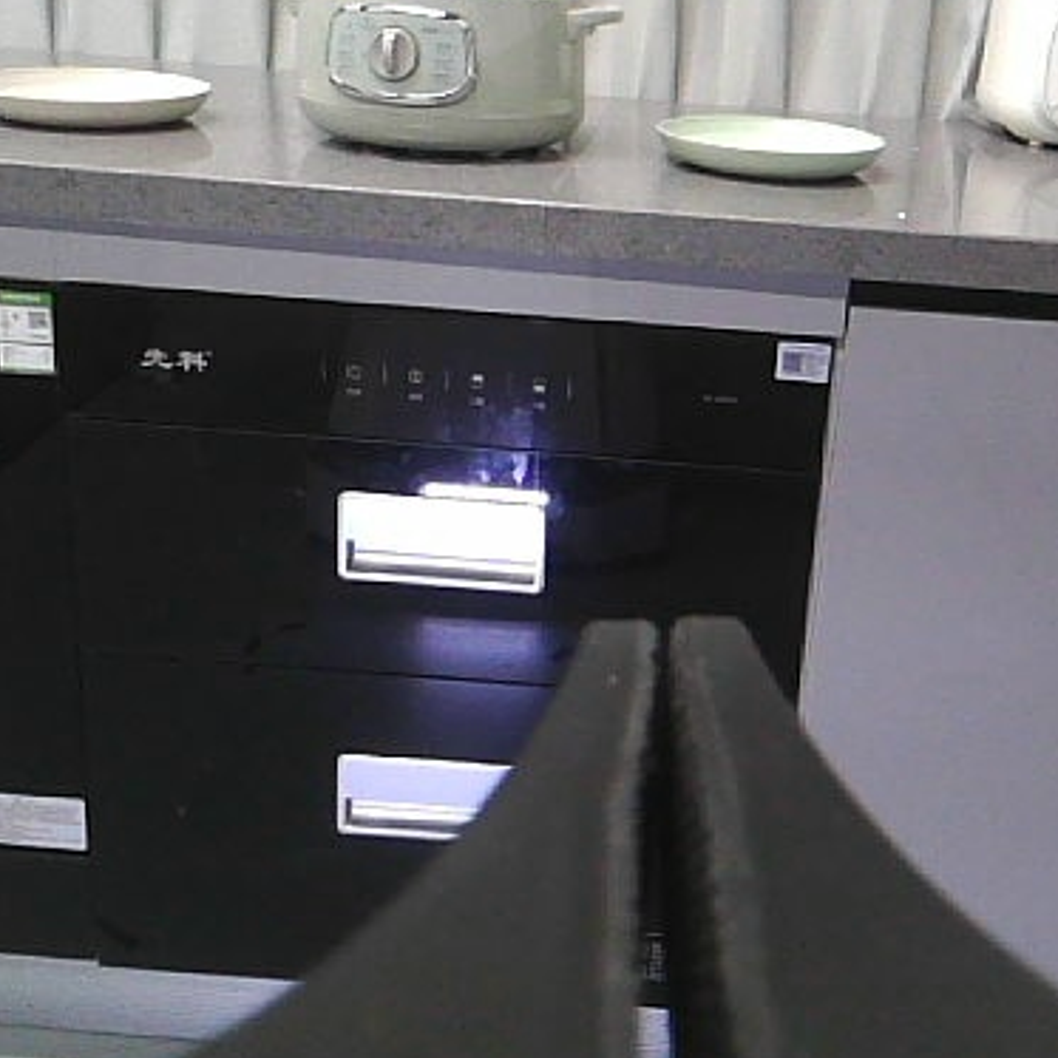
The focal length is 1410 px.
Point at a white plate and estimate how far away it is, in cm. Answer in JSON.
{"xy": [168, 92], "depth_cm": 129.3}
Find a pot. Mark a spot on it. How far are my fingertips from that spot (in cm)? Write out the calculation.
Where the fingertips would meet: at (669, 726), depth ≈ 12.0 cm
Pot: at (446, 69), depth ≈ 118.7 cm
Ahead = object depth - fingertip depth = 118.7 - 12.0 = 106.7 cm
Right of the fingertips ≈ -18.6 cm
Down from the fingertips ≈ -28.7 cm
Distance = sqrt(ahead^2 + right^2 + down^2) = sqrt(106.7^2 + (-18.6)^2 + (-28.7)^2) = 112.0 cm
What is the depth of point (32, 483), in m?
1.121
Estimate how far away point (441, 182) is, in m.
1.101
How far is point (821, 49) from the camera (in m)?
1.615
